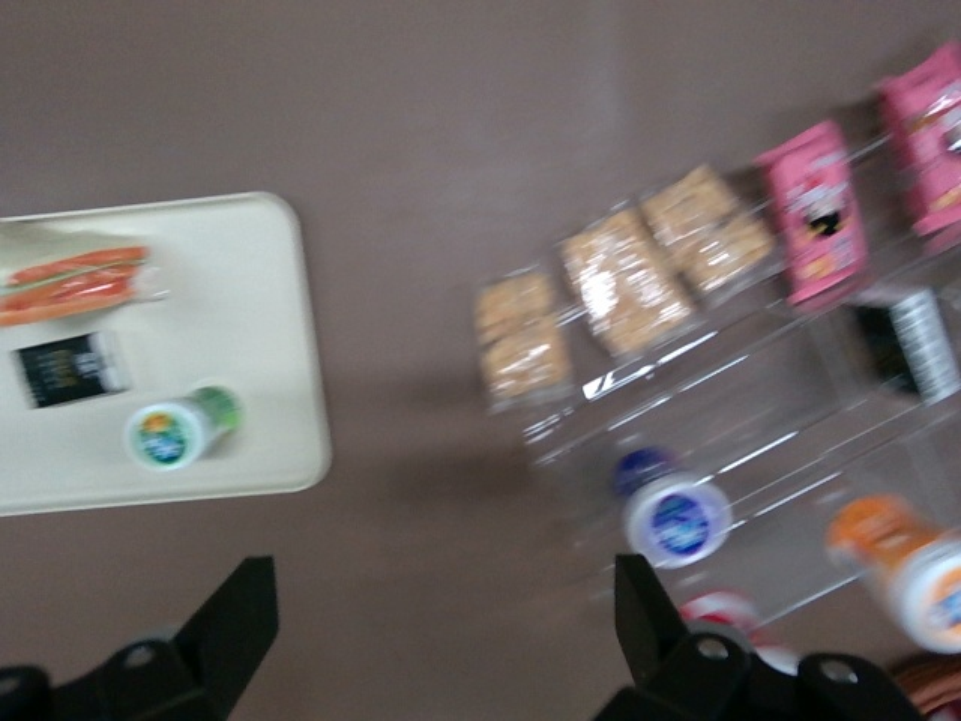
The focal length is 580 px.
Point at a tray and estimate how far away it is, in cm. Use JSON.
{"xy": [286, 301], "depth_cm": 51.1}
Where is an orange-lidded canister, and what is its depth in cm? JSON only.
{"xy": [909, 564], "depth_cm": 31.3}
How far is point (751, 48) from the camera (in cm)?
47.5
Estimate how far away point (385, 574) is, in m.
0.549
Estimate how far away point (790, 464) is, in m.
0.524
